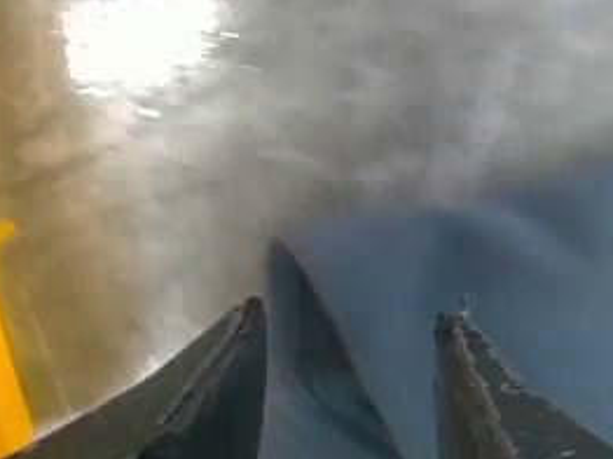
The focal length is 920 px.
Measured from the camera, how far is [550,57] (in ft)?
0.600

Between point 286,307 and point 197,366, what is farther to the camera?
point 286,307

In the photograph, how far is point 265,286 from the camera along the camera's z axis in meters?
0.191

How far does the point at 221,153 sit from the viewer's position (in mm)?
185

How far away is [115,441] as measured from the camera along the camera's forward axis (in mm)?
92

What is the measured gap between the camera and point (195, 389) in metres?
0.107

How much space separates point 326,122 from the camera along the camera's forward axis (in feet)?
0.606

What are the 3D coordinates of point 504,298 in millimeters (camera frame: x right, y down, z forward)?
(42, 15, 192)

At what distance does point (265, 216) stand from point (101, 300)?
38 millimetres

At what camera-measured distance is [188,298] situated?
19.1 centimetres

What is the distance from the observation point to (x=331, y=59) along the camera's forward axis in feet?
0.598

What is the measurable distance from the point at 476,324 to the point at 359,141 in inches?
1.83

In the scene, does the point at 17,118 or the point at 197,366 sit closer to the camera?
the point at 197,366

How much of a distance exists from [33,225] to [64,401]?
3.7 centimetres

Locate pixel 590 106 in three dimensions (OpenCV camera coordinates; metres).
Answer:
(0.059, -0.025, 0.185)

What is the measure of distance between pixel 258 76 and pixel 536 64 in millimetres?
56

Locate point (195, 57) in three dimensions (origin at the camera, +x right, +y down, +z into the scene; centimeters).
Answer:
(-2.1, -3.4, 18.2)

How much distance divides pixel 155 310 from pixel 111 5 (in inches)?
2.41

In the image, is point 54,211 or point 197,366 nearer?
point 197,366

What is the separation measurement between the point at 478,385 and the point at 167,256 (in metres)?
0.096

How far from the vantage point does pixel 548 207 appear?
0.189 meters
